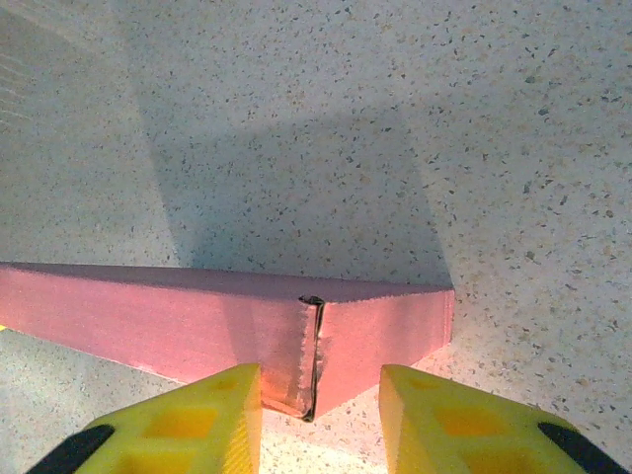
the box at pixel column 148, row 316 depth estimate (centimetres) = 12.3
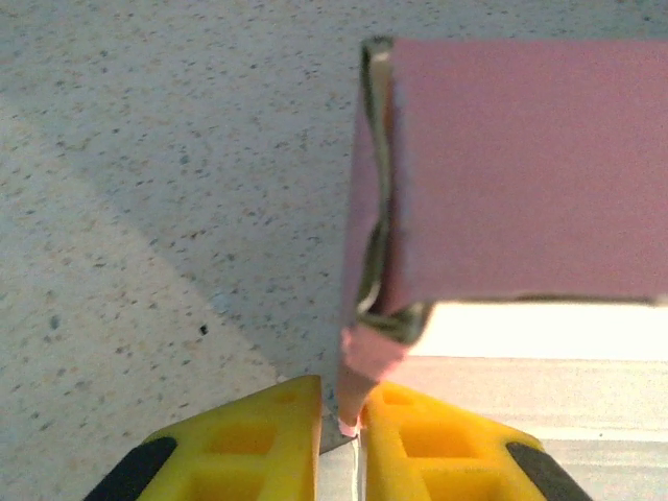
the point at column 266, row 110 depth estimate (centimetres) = 19.6
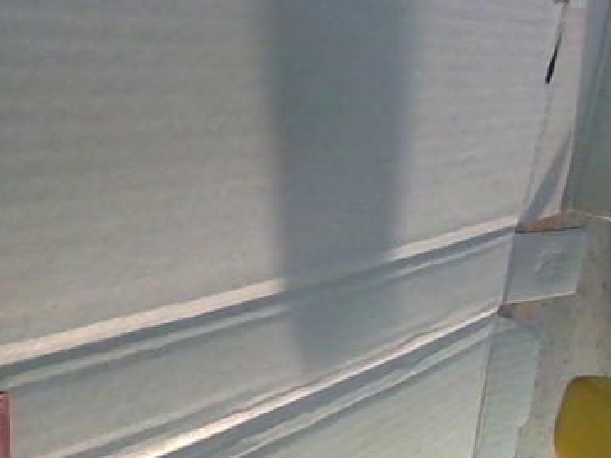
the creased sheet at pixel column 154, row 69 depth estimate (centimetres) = 10.7
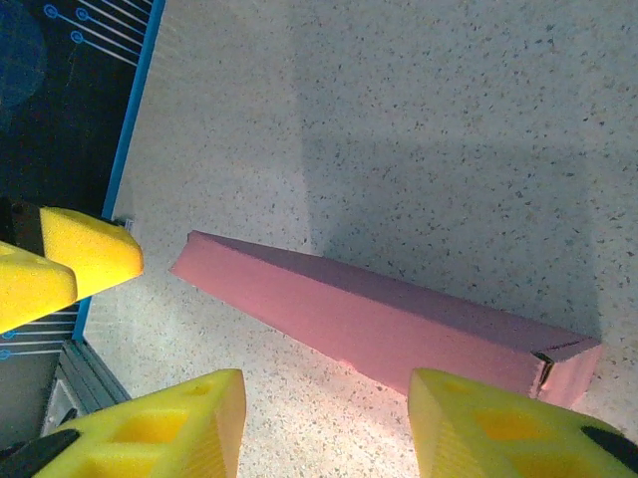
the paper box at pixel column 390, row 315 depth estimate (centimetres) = 14.0
